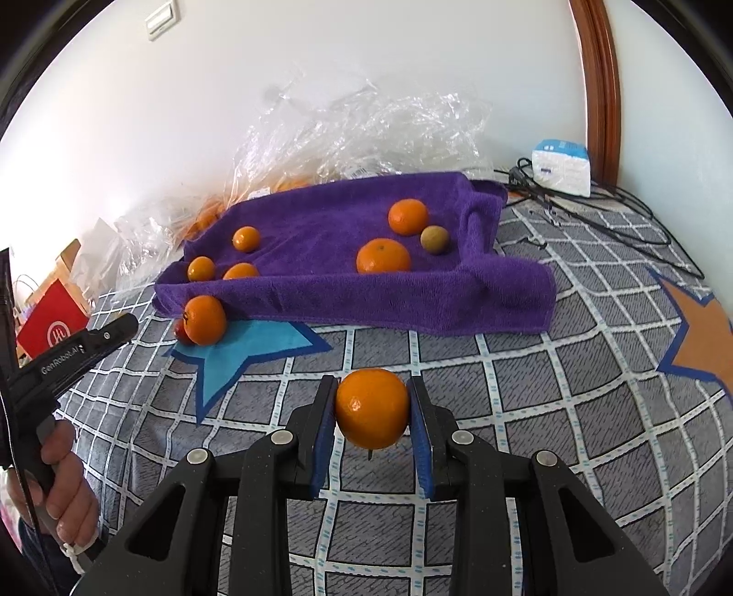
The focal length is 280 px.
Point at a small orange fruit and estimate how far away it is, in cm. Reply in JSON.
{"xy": [408, 216], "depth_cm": 25.1}
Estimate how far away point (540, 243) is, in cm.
21.4
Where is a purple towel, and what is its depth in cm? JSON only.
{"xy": [314, 230], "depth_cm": 31.2}
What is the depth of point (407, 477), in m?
0.119
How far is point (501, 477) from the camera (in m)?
0.056
